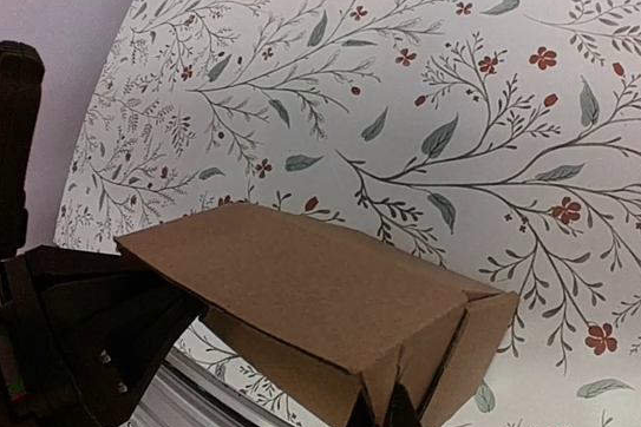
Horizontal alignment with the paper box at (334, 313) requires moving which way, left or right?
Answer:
Left
